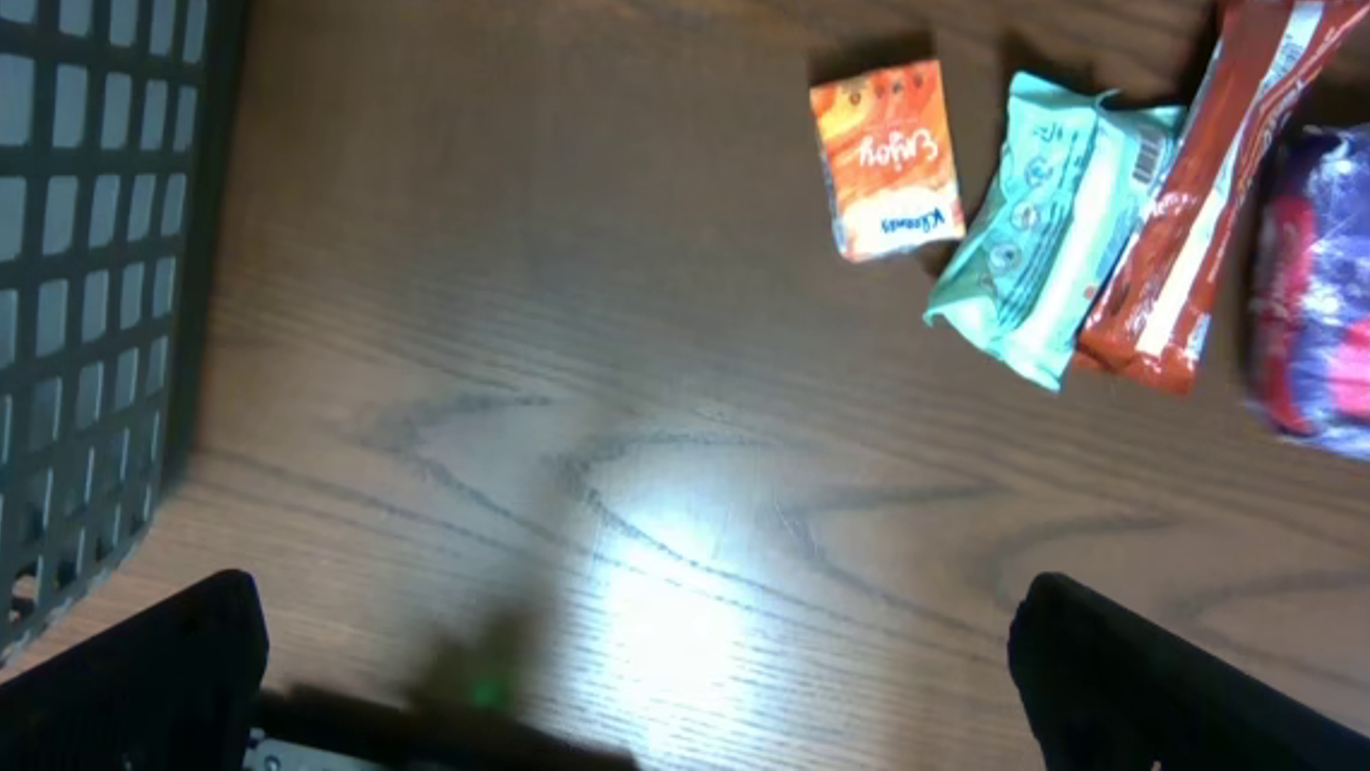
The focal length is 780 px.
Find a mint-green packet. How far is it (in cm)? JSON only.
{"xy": [1087, 159], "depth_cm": 30.2}
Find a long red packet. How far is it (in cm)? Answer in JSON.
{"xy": [1289, 15], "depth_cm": 29.9}
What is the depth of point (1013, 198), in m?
0.32
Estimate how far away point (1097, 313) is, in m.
0.34
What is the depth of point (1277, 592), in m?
0.37
